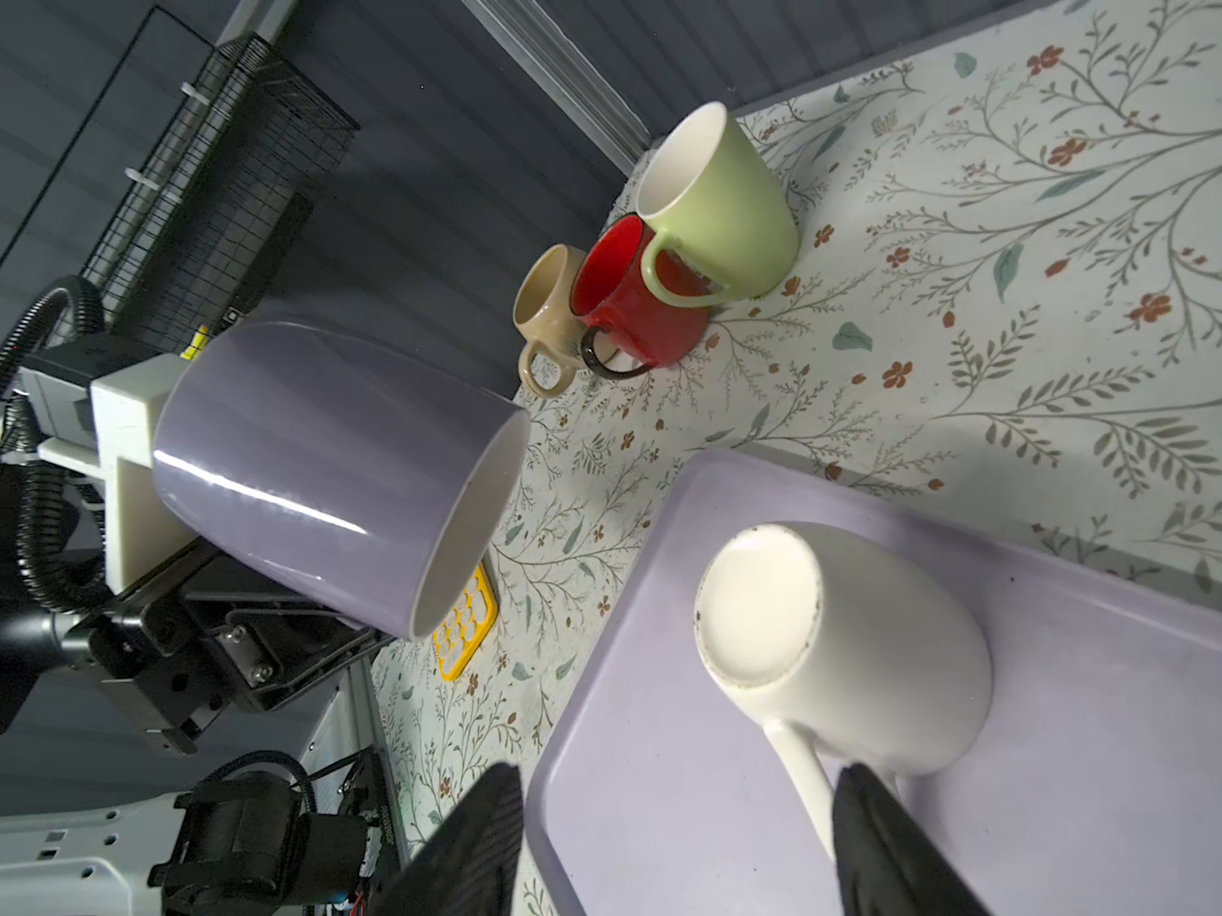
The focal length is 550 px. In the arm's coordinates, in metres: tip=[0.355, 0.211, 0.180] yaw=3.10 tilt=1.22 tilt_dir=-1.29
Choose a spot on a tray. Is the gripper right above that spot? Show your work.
Tray: at (1216, 799)
Where the gripper would land: (983, 849)
Error right in the picture ≈ 0.069 m
Error up in the picture ≈ 0.008 m
Picture right, in the arm's axes = (cos(yaw), sin(yaw)) = (cos(3.10), sin(3.10)) = (-0.999, 0.042)
Picture up, in the arm's axes = (-sin(yaw), cos(yaw)) = (-0.042, -0.999)
Move = error right × picture right + error up × picture up = 0.069 × (-0.999, 0.042) + 0.008 × (-0.042, -0.999) = (-0.069, -0.005) m
Target = tip + move = (0.355, 0.211) + (-0.069, -0.005) = (0.286, 0.206) m
Distance to move = √((-0.069)² + (-0.005)²) = 0.069 m
Lined up (within 0.02 m)? 0.069 ≥ 0.02, so no
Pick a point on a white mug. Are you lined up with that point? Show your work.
White mug: at (846, 652)
Where the gripper would land: (983, 849)
Error right in the picture ≈ 0.000 m
Error up in the picture ≈ 0.044 m
Picture right, in the arm's axes = (cos(yaw), sin(yaw)) = (cos(3.10), sin(3.10)) = (-0.999, 0.042)
Picture up, in the arm's axes = (-sin(yaw), cos(yaw)) = (-0.042, -0.999)
Move = error right × picture right + error up × picture up = 0.000 × (-0.999, 0.042) + 0.044 × (-0.042, -0.999) = (-0.002, -0.044) m
Target = tip + move = (0.355, 0.211) + (-0.002, -0.044) = (0.353, 0.167) m
Distance to move = √((-0.002)² + (-0.044)²) = 0.044 m
Lined up (within 0.02 m)? 0.044 ≥ 0.02, so no
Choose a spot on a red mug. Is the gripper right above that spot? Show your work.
Red mug: at (649, 329)
Where the gripper would land: (983, 849)
Error right in the picture ≈ -0.132 m
Error up in the picture ≈ 0.328 m
Picture right, in the arm's axes = (cos(yaw), sin(yaw)) = (cos(3.10), sin(3.10)) = (-0.999, 0.042)
Picture up, in the arm's axes = (-sin(yaw), cos(yaw)) = (-0.042, -0.999)
Move = error right × picture right + error up × picture up = -0.132 × (-0.999, 0.042) + 0.328 × (-0.042, -0.999) = (0.118, -0.333) m
Target = tip + move = (0.355, 0.211) + (0.118, -0.333) = (0.473, -0.122) m
Distance to move = √(0.118² + (-0.333)²) = 0.353 m
Lined up (within 0.02 m)? 0.353 ≥ 0.02, so no
